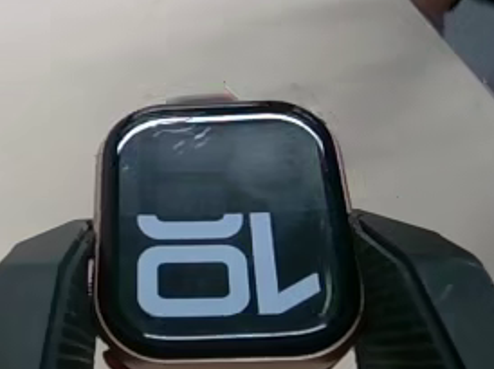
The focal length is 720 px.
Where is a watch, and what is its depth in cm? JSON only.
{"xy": [228, 290], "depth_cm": 8.9}
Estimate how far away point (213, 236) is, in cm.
9.4
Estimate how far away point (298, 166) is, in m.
0.10
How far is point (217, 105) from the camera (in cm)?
10.7
